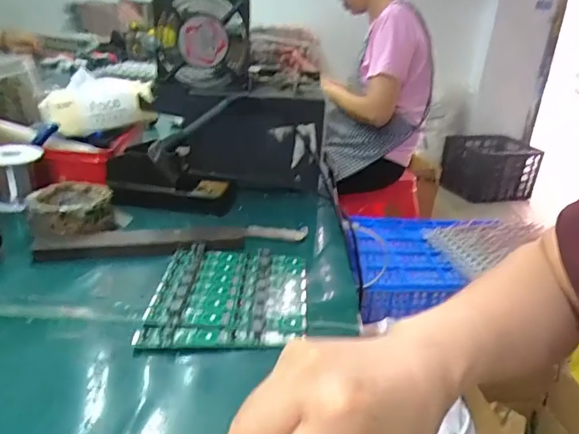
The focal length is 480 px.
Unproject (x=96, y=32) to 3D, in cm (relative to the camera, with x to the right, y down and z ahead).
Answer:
(-74.9, -71.9, 190.3)

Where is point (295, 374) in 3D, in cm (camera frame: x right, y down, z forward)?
(0.3, 7.0, 21.4)

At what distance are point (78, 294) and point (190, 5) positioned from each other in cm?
40.2

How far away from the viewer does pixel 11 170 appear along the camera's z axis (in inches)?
22.11

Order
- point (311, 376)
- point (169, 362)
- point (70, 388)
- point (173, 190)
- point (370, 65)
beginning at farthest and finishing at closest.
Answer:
point (370, 65) > point (173, 190) > point (169, 362) > point (70, 388) > point (311, 376)

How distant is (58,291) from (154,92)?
0.314m

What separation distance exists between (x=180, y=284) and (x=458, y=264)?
918 millimetres

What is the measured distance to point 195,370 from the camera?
361 mm

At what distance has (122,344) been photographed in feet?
1.249

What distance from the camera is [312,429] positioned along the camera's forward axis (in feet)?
0.637

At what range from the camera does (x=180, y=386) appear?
34.8 centimetres

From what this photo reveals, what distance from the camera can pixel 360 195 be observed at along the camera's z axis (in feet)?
5.303

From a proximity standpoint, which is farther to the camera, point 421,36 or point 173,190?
point 421,36

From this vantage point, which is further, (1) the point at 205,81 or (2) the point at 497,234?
(2) the point at 497,234

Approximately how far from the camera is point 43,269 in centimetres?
47.3

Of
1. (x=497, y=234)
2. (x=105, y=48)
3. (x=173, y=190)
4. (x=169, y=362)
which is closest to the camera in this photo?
(x=169, y=362)

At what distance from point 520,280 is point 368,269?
87.5cm

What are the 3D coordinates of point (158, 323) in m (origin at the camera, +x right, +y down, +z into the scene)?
(-0.107, 0.088, 0.400)

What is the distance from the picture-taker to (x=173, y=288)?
0.440 m

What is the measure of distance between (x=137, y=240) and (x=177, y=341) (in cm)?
17.1

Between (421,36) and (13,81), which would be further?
(421,36)

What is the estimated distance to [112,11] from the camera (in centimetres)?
177.4

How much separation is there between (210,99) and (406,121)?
1006 millimetres
